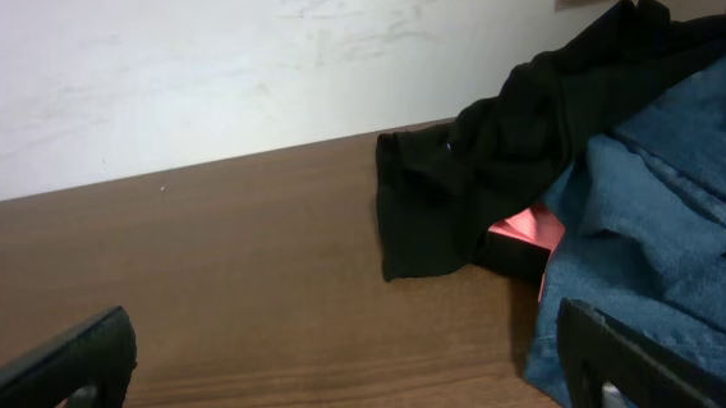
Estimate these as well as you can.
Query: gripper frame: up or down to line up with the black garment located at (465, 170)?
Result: down
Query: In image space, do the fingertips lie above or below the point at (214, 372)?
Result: above
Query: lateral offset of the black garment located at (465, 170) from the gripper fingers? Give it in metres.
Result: right 0.113
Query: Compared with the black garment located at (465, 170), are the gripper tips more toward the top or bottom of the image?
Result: bottom
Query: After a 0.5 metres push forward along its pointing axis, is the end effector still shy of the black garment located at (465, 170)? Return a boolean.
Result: false
